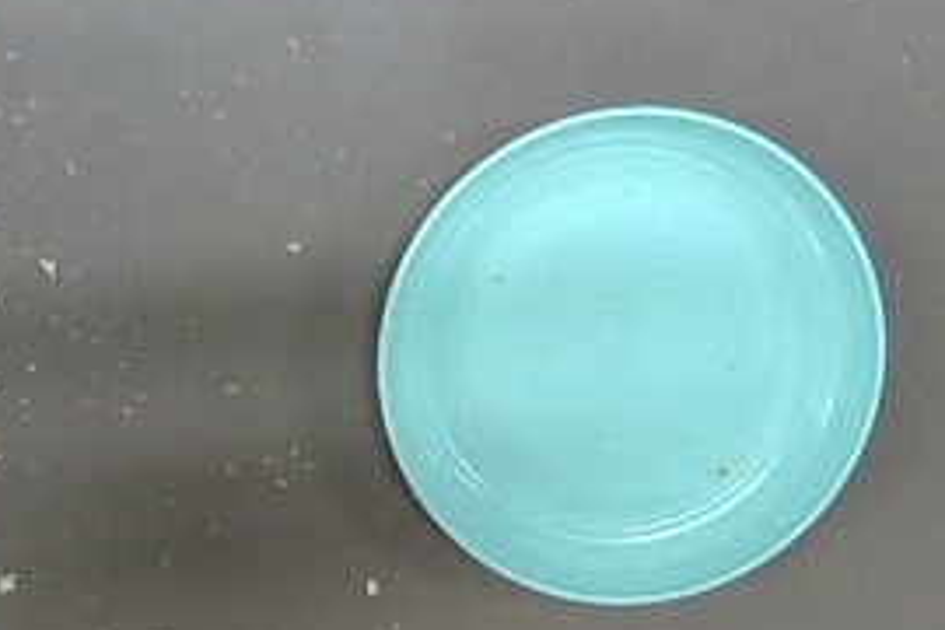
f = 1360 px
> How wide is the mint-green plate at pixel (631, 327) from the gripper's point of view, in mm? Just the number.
198
